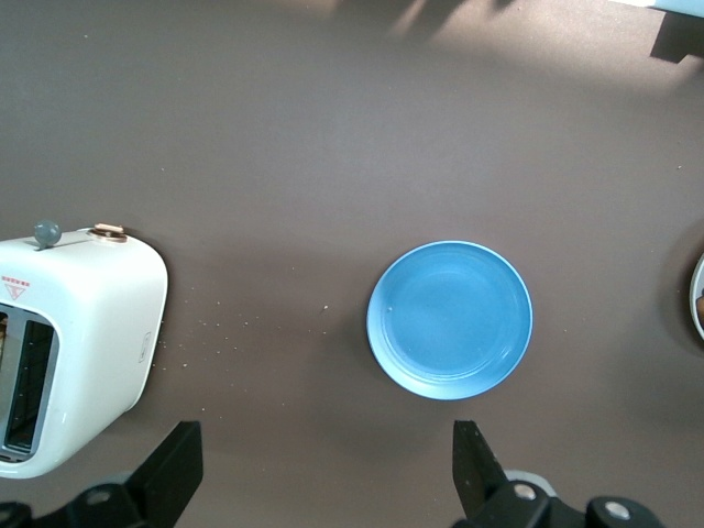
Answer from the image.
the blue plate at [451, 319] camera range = 53.3 cm
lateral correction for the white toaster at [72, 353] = Left
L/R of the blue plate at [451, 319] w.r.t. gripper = Right
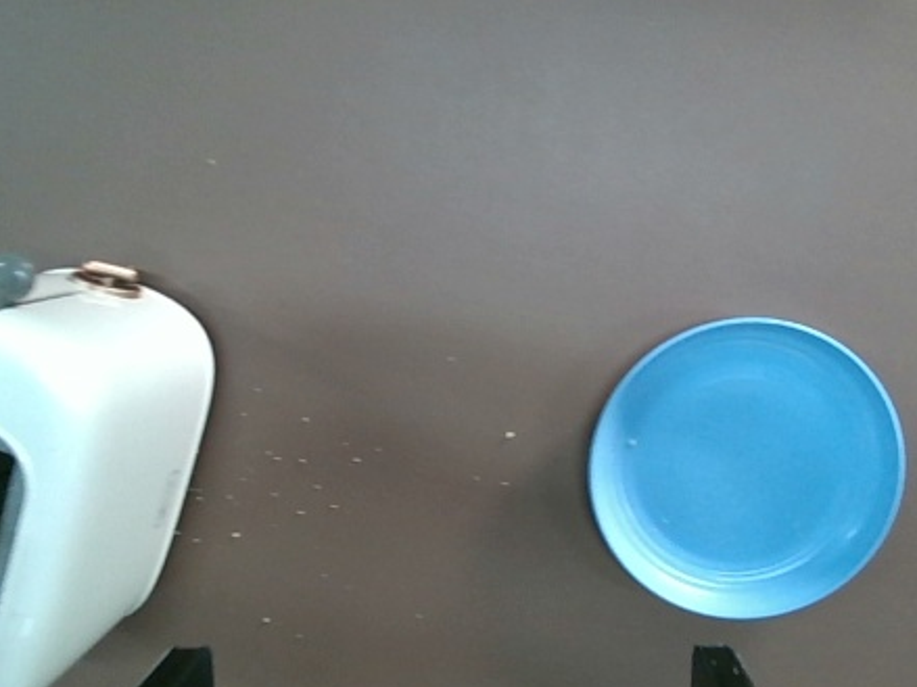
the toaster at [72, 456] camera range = 37.6 cm
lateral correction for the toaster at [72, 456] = Left
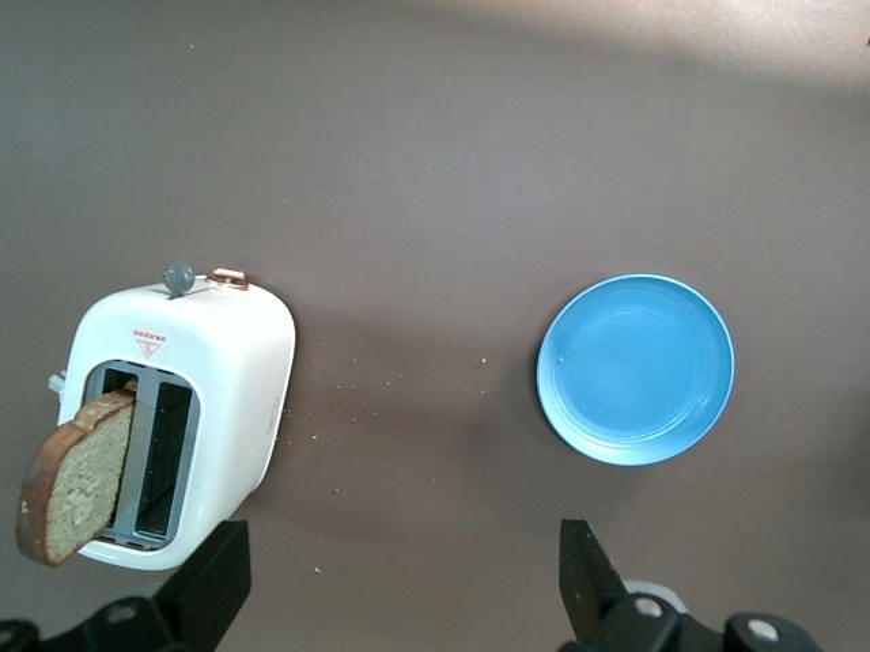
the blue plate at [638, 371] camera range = 54.9 cm
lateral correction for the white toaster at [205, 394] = Left
